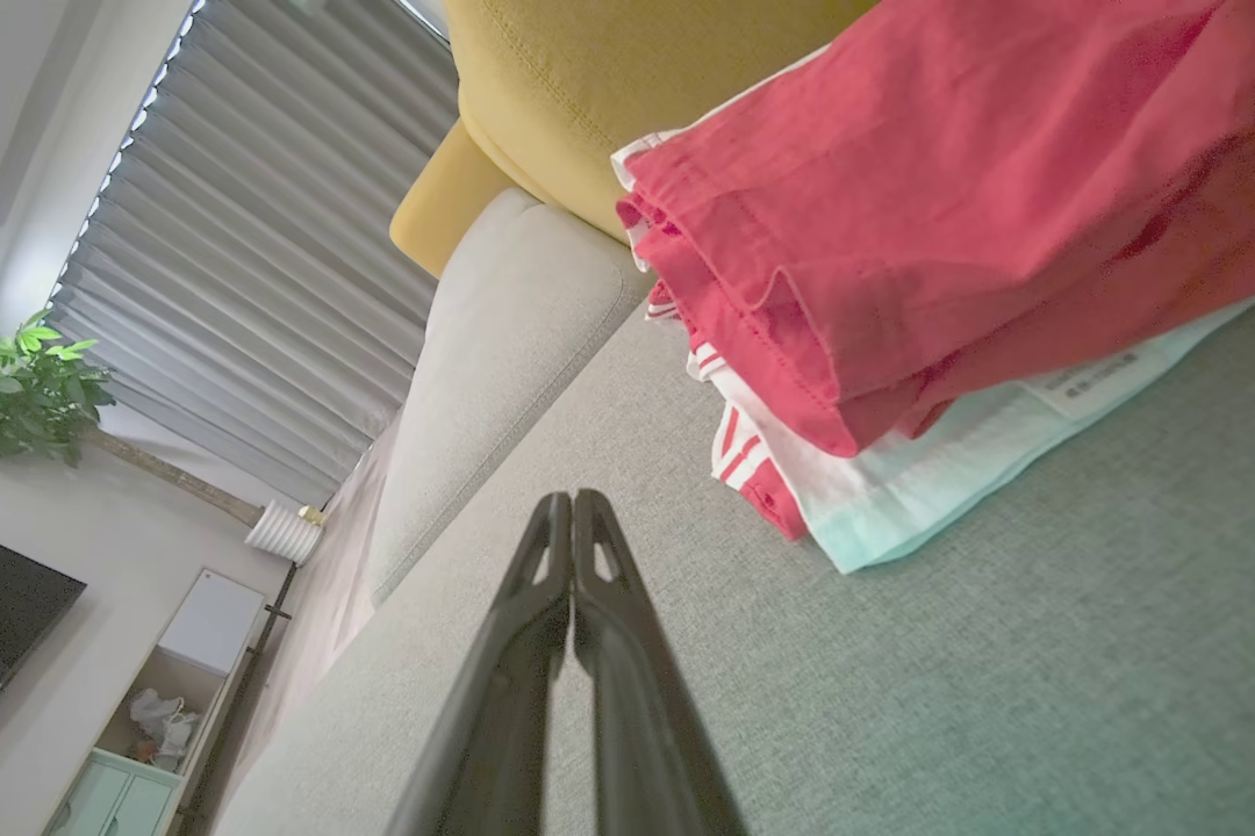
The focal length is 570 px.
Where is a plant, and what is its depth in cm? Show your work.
Position in the image: (26, 396)
Edges: (9, 336), (48, 459)
Size in the image = sqrt((48 - 9)^2 + (459 - 336)^2) = 129 px
Real size: about 65.1 cm
Distance from the camera = focal length * real size / size in the image = 570 * 65.1 / 129 = 287.7 cm
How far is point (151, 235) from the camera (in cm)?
335.2
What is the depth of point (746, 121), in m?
0.192
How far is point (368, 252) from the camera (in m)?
3.571
